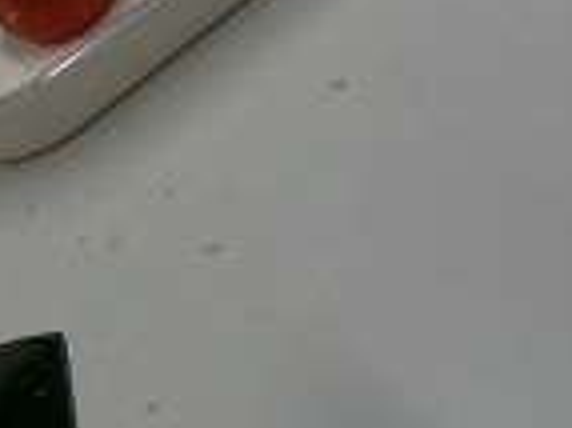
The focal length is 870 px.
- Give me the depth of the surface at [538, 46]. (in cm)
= 16.8
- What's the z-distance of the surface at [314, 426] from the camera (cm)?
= 12.9
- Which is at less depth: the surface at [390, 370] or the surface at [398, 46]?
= surface at [390, 370]
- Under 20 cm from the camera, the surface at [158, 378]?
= yep
